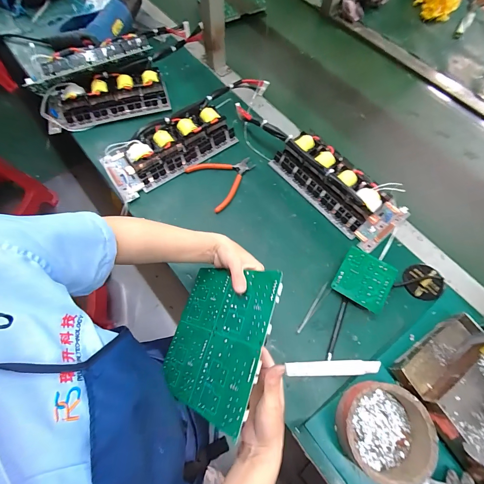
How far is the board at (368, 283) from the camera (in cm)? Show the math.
Edges: (339, 266), (389, 293)
Physical size ≈ 10.4 cm
Apparent size = sqrt((389 - 339)^2 + (293 - 266)^2) = 57 px
Focal length ≈ 280 px
Distance = focal length * physical size / apparent size = 280 * 10.4 / 57 = 51.1 cm
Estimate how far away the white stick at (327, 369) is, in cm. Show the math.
Edges: (285, 369), (380, 367)
Physical size ≈ 15.9 cm
Apparent size = sqrt((380 - 285)^2 + (369 - 367)^2) = 95 px
Distance = focal length * physical size / apparent size = 280 * 15.9 / 95 = 46.9 cm
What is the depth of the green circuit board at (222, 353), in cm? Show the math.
Edges: (275, 270), (225, 435)
Physical size ≈ 23.5 cm
Apparent size = sqrt((275 - 225)^2 + (435 - 270)^2) = 172 px
Distance = focal length * physical size / apparent size = 280 * 23.5 / 172 = 38.3 cm
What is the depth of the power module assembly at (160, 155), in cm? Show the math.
Edges: (110, 180), (225, 117)
Physical size ≈ 29.1 cm
Apparent size = sqrt((225 - 110)^2 + (180 - 117)^2) = 131 px
Distance = focal length * physical size / apparent size = 280 * 29.1 / 131 = 62.2 cm
